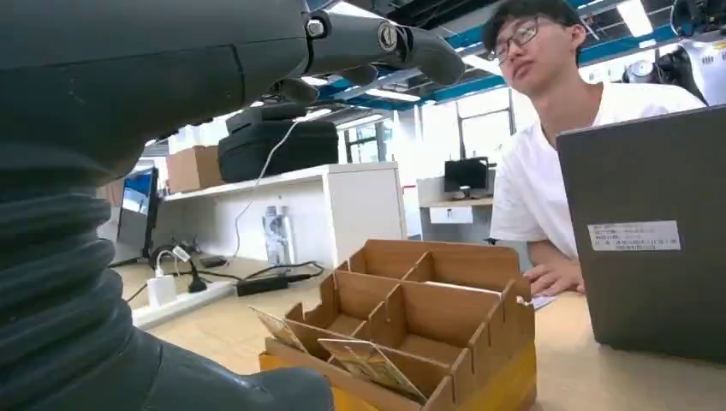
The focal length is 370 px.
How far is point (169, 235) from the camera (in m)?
1.527
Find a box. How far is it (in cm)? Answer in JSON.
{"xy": [193, 166], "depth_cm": 98.3}
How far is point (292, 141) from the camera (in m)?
0.746
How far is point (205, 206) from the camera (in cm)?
139.1
